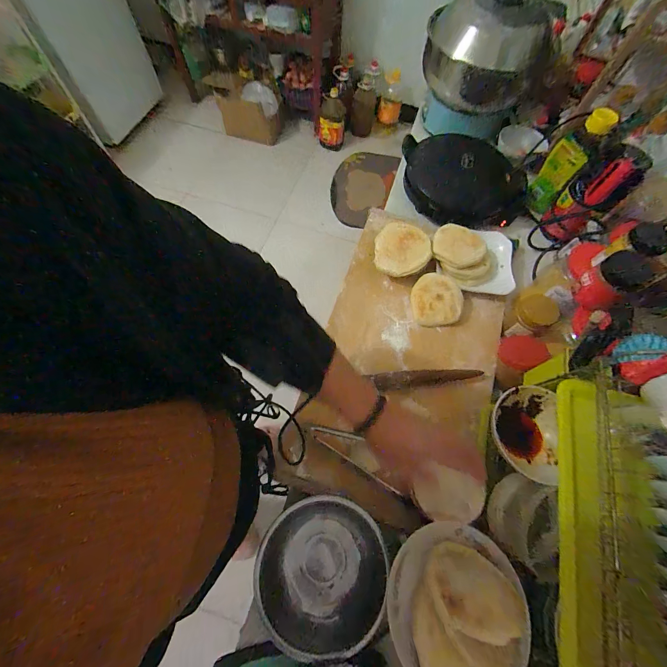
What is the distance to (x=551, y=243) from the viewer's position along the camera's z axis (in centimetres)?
77.0

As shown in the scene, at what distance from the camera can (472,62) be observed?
2.648 ft

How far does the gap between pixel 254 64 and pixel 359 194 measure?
100.4 cm

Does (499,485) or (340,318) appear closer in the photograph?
(499,485)

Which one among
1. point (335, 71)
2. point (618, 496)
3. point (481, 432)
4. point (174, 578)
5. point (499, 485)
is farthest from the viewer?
point (335, 71)

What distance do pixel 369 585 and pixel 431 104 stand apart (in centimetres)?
120.6

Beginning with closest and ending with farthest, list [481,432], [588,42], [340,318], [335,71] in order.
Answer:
[481,432] < [340,318] < [588,42] < [335,71]

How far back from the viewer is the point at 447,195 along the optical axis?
0.811 m

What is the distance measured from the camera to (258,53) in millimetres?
1772

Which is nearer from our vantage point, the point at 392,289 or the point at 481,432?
the point at 481,432

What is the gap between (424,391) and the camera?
0.573 m

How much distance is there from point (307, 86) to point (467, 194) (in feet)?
5.662

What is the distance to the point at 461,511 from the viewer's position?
1.537 ft

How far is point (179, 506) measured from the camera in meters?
0.286

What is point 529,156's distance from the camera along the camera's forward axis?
0.858m

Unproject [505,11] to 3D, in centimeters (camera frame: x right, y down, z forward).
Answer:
(43.0, -80.7, 75.3)

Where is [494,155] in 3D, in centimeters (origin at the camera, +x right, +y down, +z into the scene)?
(40.6, -44.9, 75.7)

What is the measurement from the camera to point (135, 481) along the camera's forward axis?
0.278m

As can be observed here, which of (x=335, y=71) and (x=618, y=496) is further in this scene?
(x=335, y=71)

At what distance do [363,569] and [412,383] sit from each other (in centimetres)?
31.9

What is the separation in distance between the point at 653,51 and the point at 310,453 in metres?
1.127

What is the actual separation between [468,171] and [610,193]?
0.308 metres

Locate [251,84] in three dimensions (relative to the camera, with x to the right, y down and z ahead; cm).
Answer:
(-49.8, -151.4, 183.2)
